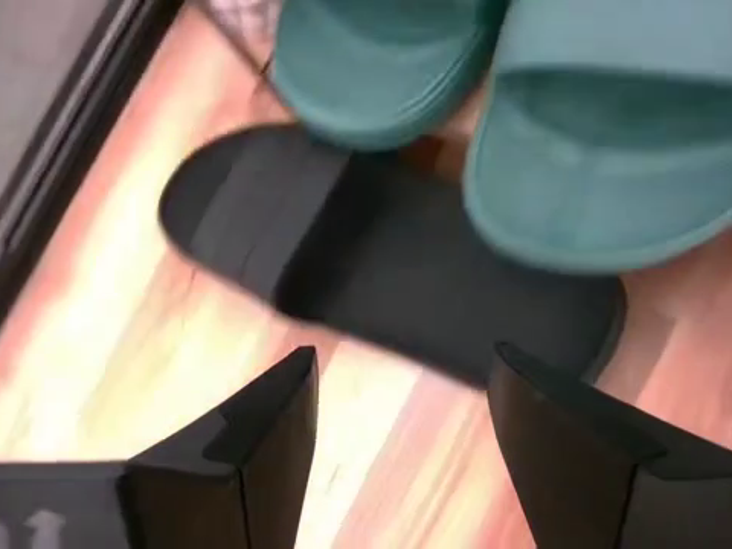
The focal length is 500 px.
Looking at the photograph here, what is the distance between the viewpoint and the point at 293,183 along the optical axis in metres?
0.21

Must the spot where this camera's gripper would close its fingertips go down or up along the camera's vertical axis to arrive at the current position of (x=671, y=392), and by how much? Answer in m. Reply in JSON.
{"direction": "down", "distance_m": 0.028}

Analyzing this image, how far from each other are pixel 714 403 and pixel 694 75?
5.19 inches

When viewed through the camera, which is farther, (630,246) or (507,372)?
(630,246)

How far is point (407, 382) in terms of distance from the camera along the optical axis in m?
0.24

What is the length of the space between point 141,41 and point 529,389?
0.36 m

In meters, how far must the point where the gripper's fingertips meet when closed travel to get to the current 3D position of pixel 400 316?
0.11

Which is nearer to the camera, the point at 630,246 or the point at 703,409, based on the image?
the point at 630,246

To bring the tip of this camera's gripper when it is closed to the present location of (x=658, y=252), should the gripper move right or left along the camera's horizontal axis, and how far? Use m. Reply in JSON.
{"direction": "right", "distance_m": 0.084}

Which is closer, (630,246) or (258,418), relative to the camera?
(258,418)

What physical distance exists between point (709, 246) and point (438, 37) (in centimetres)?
14.5

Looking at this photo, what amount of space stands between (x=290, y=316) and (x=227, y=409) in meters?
0.14

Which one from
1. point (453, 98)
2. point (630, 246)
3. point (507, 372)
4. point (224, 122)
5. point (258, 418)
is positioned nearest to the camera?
point (258, 418)

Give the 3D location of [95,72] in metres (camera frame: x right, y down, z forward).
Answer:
(-0.184, -0.137, 0.329)

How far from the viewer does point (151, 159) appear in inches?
12.67

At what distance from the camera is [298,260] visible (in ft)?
0.67

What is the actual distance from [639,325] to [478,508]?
4.18 inches

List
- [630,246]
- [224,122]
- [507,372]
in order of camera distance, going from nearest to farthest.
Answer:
[507,372]
[630,246]
[224,122]

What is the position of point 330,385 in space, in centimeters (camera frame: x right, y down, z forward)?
(-1.8, 5.6, 25.0)

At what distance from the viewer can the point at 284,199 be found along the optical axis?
0.21m

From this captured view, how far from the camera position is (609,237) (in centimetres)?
16.3

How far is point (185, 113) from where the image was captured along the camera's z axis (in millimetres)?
322

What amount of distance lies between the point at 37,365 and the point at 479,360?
28.3 cm

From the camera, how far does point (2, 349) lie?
12.79 inches

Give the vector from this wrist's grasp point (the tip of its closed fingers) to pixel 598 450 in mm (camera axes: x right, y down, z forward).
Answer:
(23, 3, -45)

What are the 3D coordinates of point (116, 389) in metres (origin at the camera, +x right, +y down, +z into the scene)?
(-0.149, 0.069, 0.289)

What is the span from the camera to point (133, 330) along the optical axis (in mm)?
295
